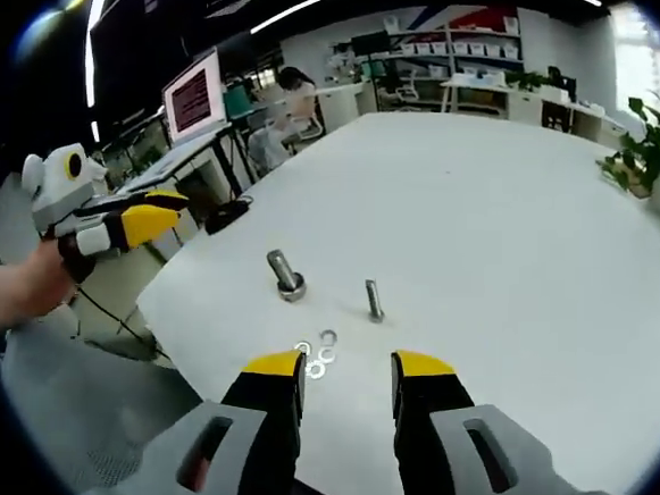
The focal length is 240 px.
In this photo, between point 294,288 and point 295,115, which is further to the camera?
point 295,115

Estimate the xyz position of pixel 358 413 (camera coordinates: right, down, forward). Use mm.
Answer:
(24, 148, 175)

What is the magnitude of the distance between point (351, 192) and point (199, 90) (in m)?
0.574

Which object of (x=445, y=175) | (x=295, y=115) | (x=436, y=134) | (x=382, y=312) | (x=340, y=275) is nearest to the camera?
(x=382, y=312)

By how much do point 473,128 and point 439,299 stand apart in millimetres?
724

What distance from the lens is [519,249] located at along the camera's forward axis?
0.832ft

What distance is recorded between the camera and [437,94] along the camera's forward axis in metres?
4.170

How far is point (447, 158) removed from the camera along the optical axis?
49.8 centimetres

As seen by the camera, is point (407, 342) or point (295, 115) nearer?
point (407, 342)

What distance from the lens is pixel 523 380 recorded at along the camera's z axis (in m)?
0.142

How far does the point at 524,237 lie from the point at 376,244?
0.747ft

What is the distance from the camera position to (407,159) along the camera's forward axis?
0.531 metres

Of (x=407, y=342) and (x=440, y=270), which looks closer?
(x=407, y=342)

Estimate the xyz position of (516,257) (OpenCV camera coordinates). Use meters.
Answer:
(0.246, 0.013, 0.247)

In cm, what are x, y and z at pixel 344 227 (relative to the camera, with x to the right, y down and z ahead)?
(2.4, -3.2, 38.0)

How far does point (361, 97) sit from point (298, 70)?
186.9 cm

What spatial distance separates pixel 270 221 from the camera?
452 millimetres

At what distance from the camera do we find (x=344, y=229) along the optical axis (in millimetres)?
376

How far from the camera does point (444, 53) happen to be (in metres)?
3.438

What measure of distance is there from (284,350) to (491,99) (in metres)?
5.183

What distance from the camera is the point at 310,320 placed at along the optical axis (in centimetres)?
26.5

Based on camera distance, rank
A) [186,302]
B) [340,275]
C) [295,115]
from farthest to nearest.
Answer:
[295,115]
[186,302]
[340,275]

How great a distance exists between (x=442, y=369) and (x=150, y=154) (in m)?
3.779
